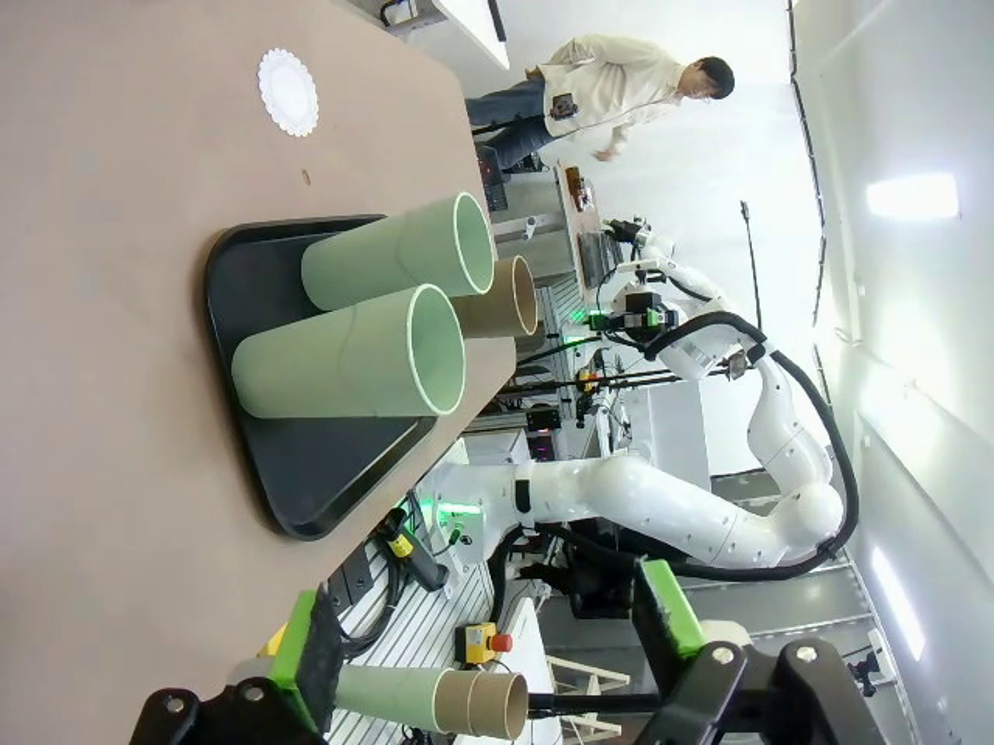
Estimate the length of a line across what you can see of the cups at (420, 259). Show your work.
Real size ≈ 17.3 cm
Edges: (308, 296), (492, 236)
Apparent size = √((492 - 308)² + (296 - 236)²) = 194 px
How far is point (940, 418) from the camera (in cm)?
235.9
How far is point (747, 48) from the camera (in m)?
2.466
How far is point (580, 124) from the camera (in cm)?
217.7
